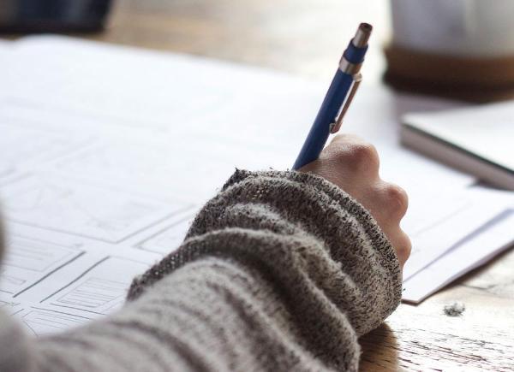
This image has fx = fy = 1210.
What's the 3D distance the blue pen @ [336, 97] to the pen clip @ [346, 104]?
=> 0.4 inches.
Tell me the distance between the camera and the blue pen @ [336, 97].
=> 27.4 inches.
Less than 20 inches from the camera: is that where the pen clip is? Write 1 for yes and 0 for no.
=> 0
